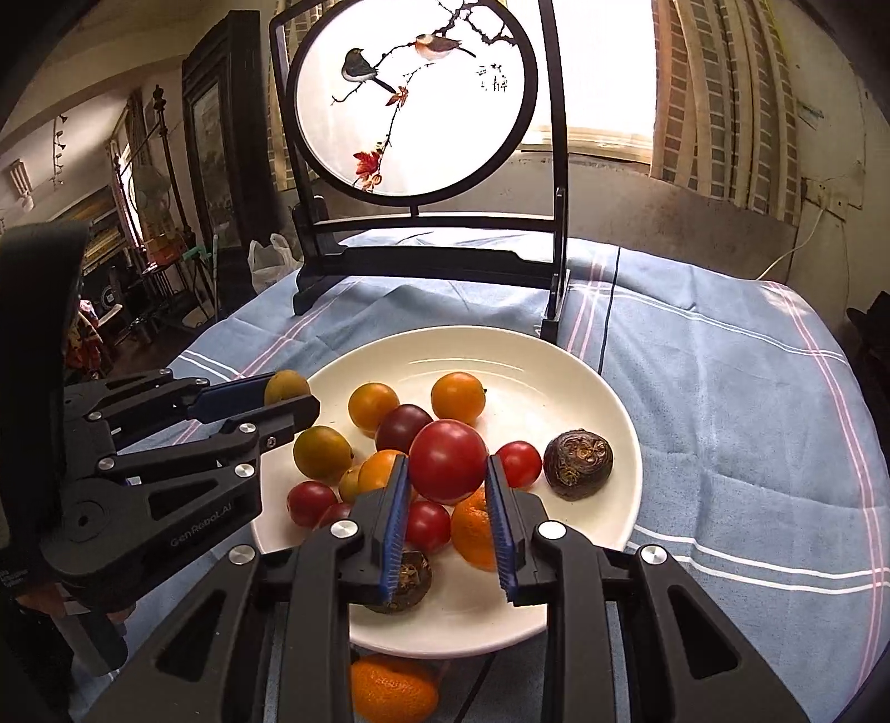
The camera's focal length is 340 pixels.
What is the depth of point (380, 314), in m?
0.395
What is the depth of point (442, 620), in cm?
14.4
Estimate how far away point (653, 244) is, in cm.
81.8
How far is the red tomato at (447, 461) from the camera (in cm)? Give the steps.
True size: about 2.8 cm
Edges: (436, 501), (459, 421)
Size in pixels = sqrt((459 - 436)^2 + (501 - 421)^2) = 83 px
Distance = focal length * true size / size in pixels = 340 * 2.8 / 83 = 11.5 cm
